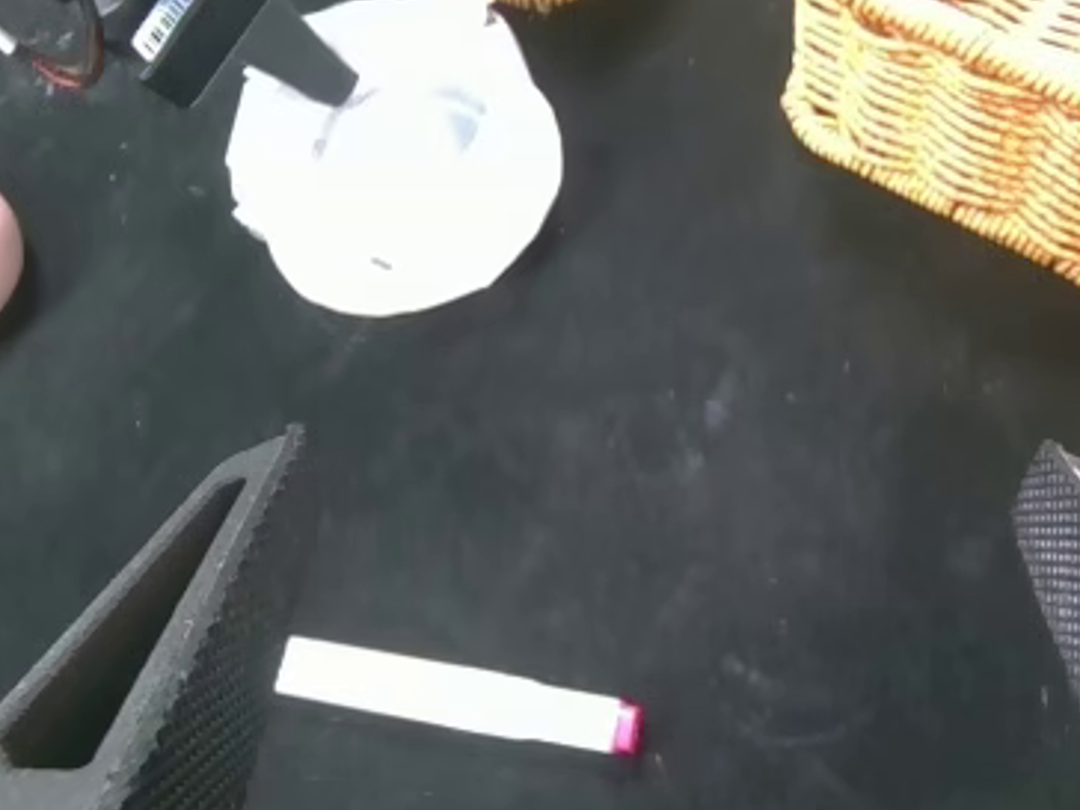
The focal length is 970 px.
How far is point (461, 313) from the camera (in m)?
0.31
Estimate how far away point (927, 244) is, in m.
0.28
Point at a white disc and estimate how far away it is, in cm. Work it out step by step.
Position in the image: (396, 161)
Endpoints: (229, 183), (557, 125)
Apparent size = √((557 − 229)² + (183 − 125)²) = 333 px
True size ≈ 10.5 cm
Depth = focal length × true size / apparent size = 970 × 10.5 / 333 = 30.6 cm
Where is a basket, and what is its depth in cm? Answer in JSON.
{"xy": [1078, 212], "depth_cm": 24.7}
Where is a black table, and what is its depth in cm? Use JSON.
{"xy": [841, 508], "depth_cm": 26.3}
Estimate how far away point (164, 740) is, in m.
0.08
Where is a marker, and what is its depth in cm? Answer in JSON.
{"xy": [449, 695], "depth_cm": 25.9}
